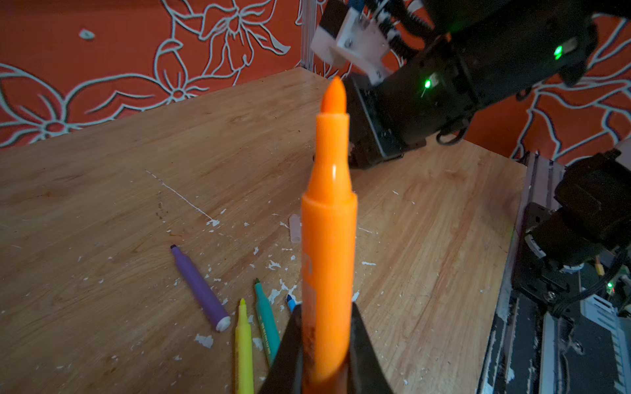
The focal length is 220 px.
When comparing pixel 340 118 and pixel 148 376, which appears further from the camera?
pixel 148 376

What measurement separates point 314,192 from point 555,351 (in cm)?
36.1

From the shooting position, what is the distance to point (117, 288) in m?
0.24

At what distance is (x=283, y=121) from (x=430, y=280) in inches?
16.51

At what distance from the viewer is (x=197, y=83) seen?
565 millimetres

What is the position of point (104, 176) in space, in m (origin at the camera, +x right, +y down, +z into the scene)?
(-0.344, -0.020, 0.352)

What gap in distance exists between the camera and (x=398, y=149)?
0.19m

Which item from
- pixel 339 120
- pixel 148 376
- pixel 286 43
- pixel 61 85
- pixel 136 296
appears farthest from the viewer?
pixel 286 43

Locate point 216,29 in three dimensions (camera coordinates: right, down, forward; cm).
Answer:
(-25.3, -37.2, 54.4)

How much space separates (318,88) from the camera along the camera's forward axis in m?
0.67

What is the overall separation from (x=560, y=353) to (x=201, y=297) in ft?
1.30

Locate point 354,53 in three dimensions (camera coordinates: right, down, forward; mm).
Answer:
(33, -122, 209)

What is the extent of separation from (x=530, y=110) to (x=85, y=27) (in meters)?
0.90

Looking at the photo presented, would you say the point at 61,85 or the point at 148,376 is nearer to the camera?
the point at 148,376

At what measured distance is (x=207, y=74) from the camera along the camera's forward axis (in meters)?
0.57

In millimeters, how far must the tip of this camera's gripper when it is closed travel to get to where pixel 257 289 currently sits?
178

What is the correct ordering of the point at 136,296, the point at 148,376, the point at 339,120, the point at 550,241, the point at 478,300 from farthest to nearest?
the point at 550,241 > the point at 478,300 > the point at 136,296 > the point at 148,376 > the point at 339,120

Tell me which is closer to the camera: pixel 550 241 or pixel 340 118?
pixel 340 118

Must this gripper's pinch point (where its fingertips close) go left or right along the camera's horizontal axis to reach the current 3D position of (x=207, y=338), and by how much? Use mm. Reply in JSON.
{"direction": "left", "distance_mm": 113}

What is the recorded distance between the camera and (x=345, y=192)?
0.201 feet

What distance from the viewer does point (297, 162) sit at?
425mm

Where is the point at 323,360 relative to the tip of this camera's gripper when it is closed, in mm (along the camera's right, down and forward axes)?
(1, -2, -28)

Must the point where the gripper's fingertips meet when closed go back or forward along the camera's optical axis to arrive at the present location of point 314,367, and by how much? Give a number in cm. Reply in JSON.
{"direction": "back", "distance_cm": 2.6}

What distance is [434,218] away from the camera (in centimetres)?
36.1

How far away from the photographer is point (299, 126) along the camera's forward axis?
1.684ft

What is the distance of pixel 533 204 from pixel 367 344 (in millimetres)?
491

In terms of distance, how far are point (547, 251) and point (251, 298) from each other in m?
0.41
